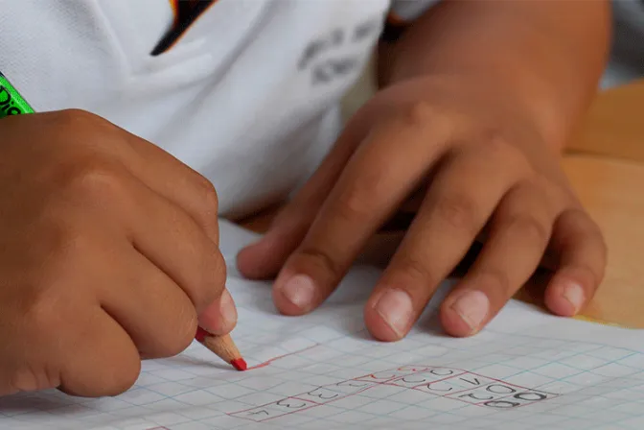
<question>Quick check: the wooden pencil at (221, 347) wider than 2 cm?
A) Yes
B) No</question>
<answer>B</answer>
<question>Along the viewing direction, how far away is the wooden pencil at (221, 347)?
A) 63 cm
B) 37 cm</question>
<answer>B</answer>
